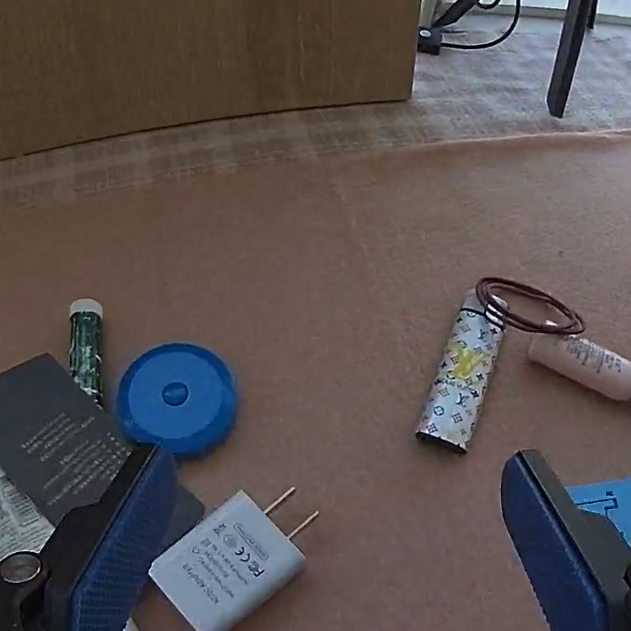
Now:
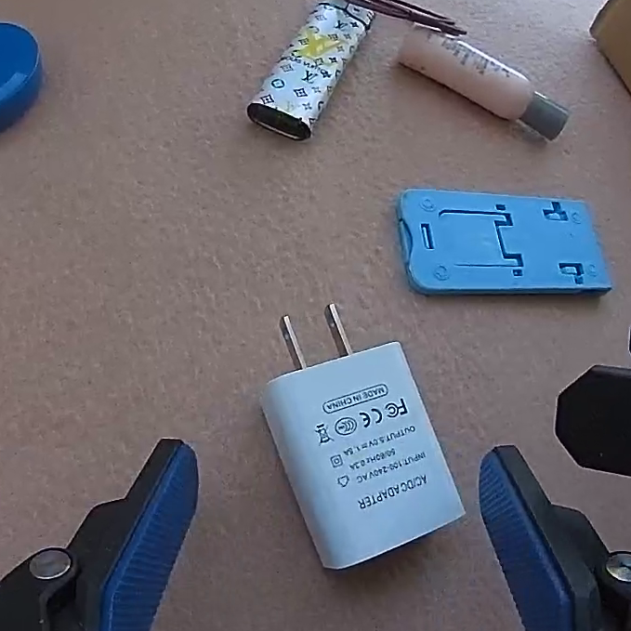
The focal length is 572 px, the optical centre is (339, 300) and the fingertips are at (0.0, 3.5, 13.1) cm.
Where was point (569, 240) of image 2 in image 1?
out of view
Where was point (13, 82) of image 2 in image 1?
[220, 418]
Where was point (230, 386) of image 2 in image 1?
out of view
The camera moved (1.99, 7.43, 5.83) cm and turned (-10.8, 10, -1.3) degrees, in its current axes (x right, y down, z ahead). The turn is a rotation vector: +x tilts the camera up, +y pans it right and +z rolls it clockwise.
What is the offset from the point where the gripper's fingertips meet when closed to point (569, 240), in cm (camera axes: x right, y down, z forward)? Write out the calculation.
Same point in image 1: out of view, so can't triangulate
Estimated depth ~ 19.1 cm
Right of the camera ~ 8.2 cm
Down from the camera ~ -2.1 cm
From the fingertips = (right, down, depth) - fingertips = (8.2, -2.1, 19.1) - (0.0, 3.5, 13.1) = (8.2, -5.6, 6.0) cm
If I closed now, would that point be between the fingertips? no
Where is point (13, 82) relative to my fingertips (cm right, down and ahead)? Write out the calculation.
Same point in image 1: (220, 418)
Lens distortion: too large to triangulate
Estimated depth ~ 15.4 cm
Right of the camera ~ -10.6 cm
Down from the camera ~ -7.1 cm
From the fingertips = (right, down, depth) - fingertips = (-10.6, -7.1, 15.4) - (0.0, 3.5, 13.1) = (-10.6, -10.6, 2.3) cm
If I closed now, would that point be between the fingertips? no
